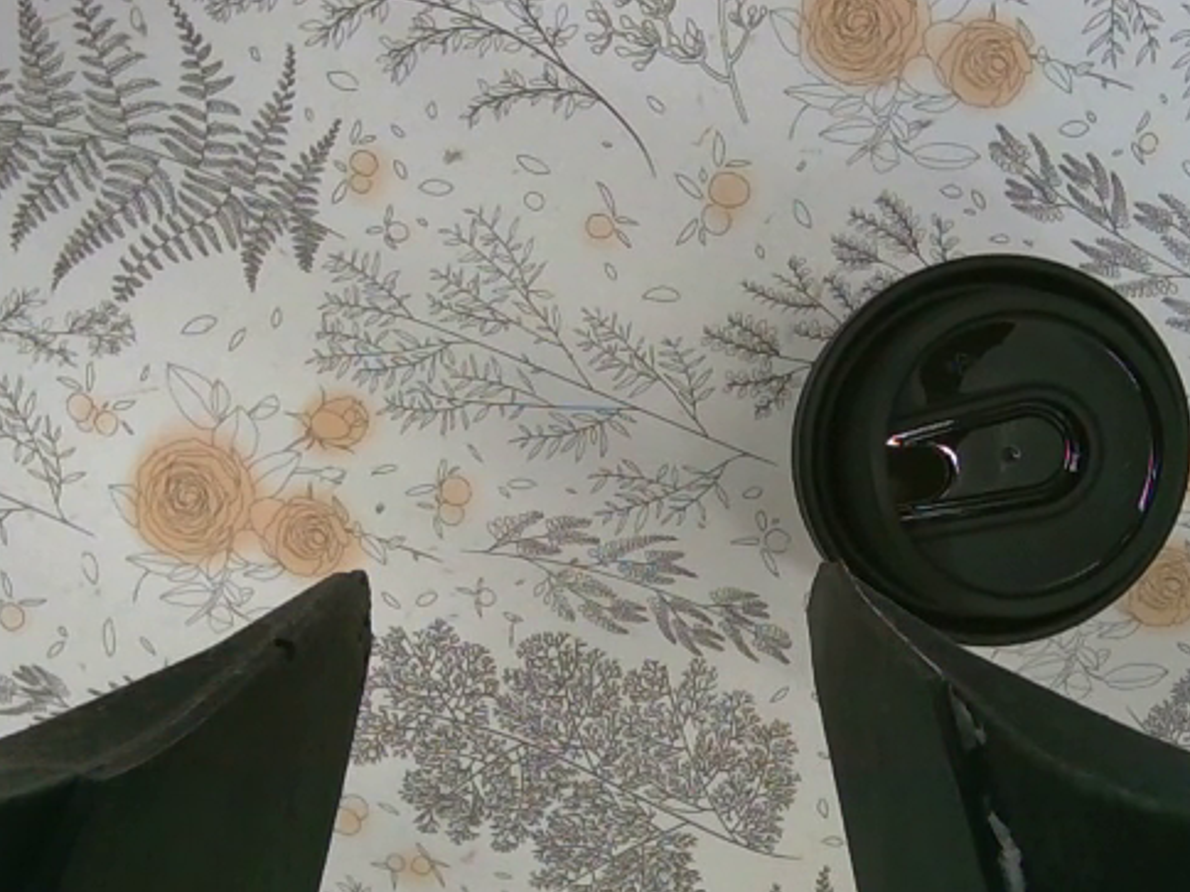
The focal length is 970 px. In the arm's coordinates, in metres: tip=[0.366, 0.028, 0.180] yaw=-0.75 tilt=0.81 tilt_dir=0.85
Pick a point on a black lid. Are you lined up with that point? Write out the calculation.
Black lid: at (989, 448)
Spot straight below the gripper: (613, 497)
Offset right in the picture: about 0.084 m
Offset up in the picture: about 0.021 m
Picture right, in the arm's axes = (cos(yaw), sin(yaw)) = (cos(-0.75), sin(-0.75)) = (0.732, -0.682)
Picture up, in the arm's axes = (-sin(yaw), cos(yaw)) = (0.682, 0.732)
Move = offset right * picture right + offset up * picture up = 0.084 * (0.732, -0.682) + 0.021 * (0.682, 0.732) = (0.076, -0.042) m
New position = tip + move = (0.366, 0.028) + (0.076, -0.042) = (0.442, -0.014) m
Length of the move = sqrt(0.076^2 + (-0.042)^2) = 0.087 m
Lined up (within 0.02 m)? 0.087 >= 0.02, so no
